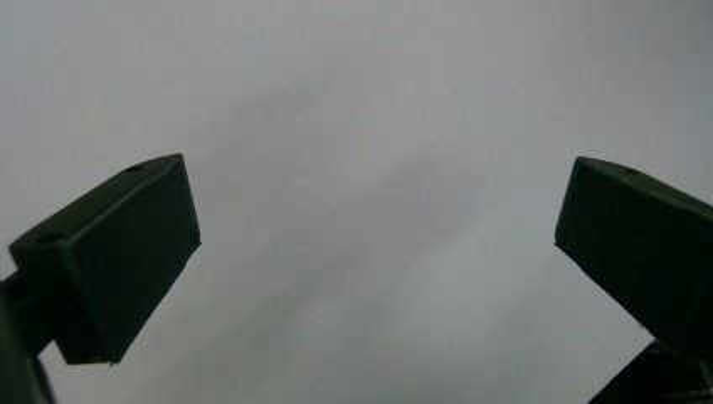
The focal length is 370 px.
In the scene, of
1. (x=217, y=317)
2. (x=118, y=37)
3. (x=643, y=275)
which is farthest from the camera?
(x=118, y=37)

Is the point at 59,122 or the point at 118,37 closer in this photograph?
the point at 59,122

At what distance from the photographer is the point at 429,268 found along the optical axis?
164 mm

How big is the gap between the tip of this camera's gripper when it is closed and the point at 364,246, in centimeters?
6.2

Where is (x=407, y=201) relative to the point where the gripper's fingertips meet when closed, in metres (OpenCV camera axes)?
(0.020, 0.004, 0.067)

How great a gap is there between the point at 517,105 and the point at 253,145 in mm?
143

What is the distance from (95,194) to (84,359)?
0.093 ft

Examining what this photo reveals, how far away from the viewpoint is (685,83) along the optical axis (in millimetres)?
215

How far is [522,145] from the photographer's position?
0.191 metres

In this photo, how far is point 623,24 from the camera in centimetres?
22.9

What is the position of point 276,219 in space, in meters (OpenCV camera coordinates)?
(-0.036, 0.008, 0.167)

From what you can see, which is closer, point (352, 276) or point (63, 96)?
point (352, 276)

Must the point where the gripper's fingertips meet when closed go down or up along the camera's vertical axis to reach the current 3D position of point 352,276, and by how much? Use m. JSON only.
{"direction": "down", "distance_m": 0.037}

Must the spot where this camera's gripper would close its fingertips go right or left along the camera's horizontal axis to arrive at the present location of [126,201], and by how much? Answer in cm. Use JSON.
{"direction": "left", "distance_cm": 4.5}

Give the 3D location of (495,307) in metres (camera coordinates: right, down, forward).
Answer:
(0.061, 0.046, 0.160)

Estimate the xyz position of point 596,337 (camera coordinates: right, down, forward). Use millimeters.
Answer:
(105, 59, 158)

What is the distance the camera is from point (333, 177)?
17.6 centimetres

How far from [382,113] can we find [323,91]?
3.3 cm

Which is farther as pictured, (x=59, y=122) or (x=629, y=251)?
(x=59, y=122)

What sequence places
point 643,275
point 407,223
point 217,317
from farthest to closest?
1. point 407,223
2. point 217,317
3. point 643,275

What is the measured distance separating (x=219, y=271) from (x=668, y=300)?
0.147 m

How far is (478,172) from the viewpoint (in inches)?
7.22

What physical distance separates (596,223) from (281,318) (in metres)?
0.119

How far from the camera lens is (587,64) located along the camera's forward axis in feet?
0.705

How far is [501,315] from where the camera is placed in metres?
0.159

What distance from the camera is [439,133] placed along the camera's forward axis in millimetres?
190

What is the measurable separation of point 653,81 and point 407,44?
0.147 metres
